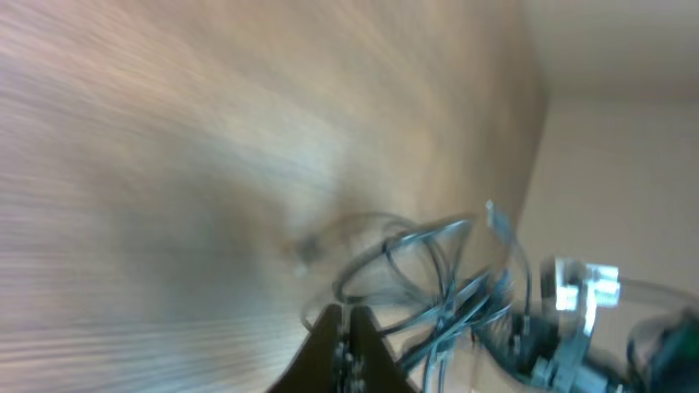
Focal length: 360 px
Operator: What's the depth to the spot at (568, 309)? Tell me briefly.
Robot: I'd say 0.344 m.
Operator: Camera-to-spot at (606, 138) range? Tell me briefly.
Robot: Maybe 0.846 m.
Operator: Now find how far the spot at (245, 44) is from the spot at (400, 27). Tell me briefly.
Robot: About 0.185 m.
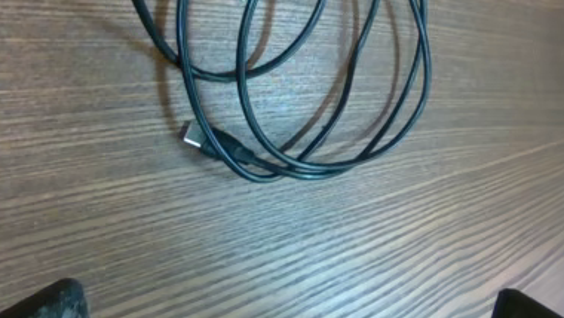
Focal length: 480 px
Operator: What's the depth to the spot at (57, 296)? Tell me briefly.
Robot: I'd say 0.086 m.
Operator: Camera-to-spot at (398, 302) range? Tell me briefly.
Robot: Maybe 0.311 m.
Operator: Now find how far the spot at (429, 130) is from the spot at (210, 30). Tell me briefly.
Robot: About 0.168 m.
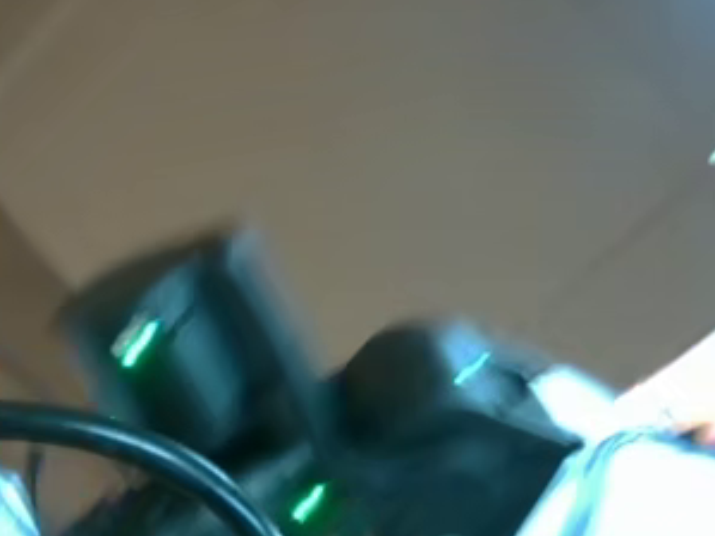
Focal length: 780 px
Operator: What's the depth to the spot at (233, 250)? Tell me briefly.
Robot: I'd say 0.251 m.
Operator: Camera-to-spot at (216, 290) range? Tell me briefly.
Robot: Maybe 0.251 m.
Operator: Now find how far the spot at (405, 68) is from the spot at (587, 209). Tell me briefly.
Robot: About 0.253 m.
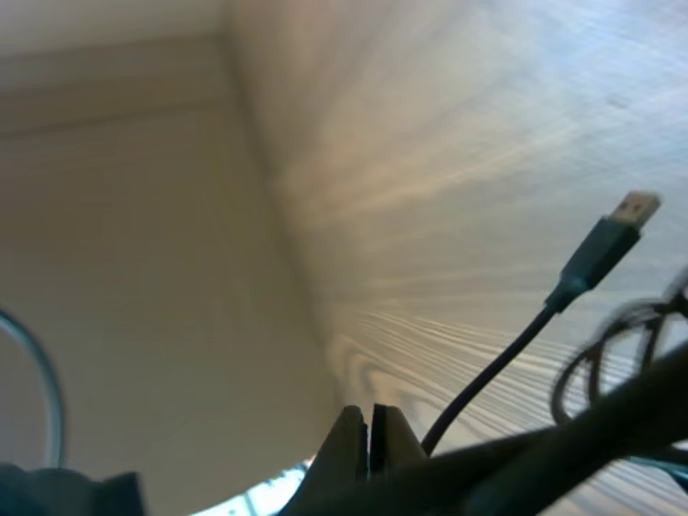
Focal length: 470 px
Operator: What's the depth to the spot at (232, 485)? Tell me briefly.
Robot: I'd say 0.833 m.
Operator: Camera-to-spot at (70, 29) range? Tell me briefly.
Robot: Maybe 0.698 m.
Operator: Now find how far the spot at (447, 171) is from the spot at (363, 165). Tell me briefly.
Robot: About 0.146 m.
